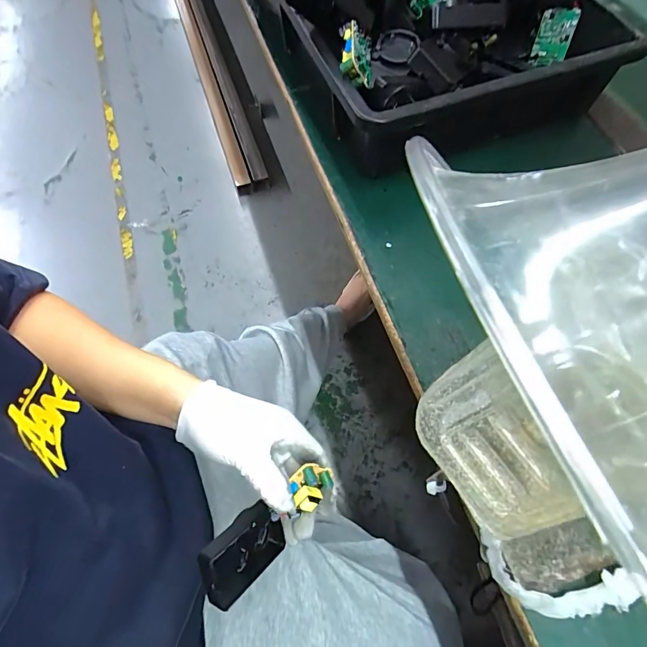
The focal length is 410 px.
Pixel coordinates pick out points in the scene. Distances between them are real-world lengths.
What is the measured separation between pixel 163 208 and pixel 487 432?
1381 mm

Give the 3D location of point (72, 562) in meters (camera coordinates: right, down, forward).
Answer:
(-0.160, 0.152, 0.260)

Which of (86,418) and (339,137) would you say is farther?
(339,137)

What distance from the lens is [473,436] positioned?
0.144 m

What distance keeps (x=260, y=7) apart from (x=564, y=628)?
2.276 ft

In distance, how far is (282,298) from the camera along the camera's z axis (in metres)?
1.136

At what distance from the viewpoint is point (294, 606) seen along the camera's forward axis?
41.9 cm

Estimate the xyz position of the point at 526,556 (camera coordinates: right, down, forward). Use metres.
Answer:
(0.125, 0.143, 0.251)

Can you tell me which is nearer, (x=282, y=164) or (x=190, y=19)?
(x=282, y=164)

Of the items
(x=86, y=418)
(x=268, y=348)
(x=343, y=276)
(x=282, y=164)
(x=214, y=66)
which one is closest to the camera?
(x=86, y=418)

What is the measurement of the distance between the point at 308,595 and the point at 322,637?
0.038 m

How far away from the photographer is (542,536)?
25.7 centimetres

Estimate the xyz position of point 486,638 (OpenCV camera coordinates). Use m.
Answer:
(0.321, 0.621, 0.804)

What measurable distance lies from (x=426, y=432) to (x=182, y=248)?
1217 mm

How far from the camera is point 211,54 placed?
158.3cm

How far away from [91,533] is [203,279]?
979mm

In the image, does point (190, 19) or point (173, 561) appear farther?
point (190, 19)

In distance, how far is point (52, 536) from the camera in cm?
24.7

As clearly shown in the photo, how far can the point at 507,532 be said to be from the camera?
0.144m

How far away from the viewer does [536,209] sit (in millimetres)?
111

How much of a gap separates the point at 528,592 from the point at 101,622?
0.897 ft

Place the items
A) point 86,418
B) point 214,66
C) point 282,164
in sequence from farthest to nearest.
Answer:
point 214,66 → point 282,164 → point 86,418

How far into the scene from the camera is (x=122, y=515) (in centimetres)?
32.3
